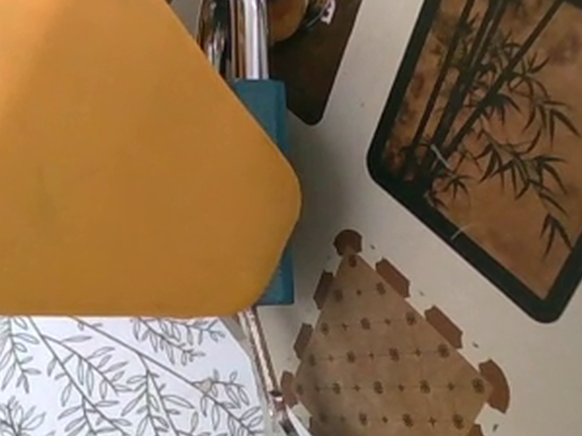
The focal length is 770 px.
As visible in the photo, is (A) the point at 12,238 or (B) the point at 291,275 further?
(B) the point at 291,275

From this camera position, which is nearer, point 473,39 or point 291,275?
point 473,39

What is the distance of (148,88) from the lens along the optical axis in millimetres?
63

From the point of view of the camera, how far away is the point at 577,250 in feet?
0.211

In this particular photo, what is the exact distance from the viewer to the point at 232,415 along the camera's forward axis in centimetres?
20.6

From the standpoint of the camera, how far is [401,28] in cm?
8.0

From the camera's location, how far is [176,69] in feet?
0.211

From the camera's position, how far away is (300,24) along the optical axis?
93 mm

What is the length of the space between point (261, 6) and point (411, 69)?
0.022 meters

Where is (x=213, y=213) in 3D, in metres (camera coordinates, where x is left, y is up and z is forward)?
(0.007, 0.000, 0.074)

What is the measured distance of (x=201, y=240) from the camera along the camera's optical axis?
74 millimetres

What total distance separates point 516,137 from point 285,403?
2.00 inches

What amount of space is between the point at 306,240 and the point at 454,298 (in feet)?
0.088

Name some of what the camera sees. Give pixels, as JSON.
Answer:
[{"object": "key", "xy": [271, 388]}]

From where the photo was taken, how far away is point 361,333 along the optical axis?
0.091 metres

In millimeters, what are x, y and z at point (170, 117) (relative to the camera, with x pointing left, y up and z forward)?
(10, 9, 66)

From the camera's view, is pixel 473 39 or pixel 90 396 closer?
pixel 473 39

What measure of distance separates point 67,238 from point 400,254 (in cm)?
3.7
